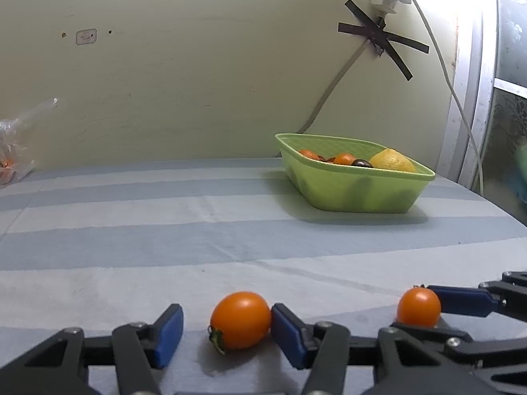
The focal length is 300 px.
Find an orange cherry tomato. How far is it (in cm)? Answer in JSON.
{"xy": [240, 319], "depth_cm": 14.3}
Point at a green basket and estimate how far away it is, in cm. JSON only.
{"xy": [364, 196], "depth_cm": 29.1}
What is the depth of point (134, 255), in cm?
22.8
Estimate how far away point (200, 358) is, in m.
0.150
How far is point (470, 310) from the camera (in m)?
0.145
